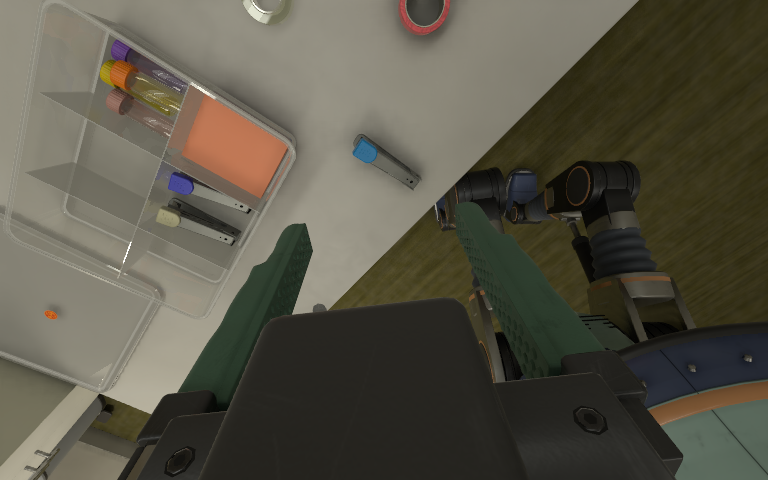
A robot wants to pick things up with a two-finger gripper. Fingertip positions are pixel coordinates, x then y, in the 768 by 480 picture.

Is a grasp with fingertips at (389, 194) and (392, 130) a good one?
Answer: Yes

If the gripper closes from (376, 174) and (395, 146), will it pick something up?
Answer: Yes

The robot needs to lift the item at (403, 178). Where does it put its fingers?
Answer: [[376, 174], [396, 147]]

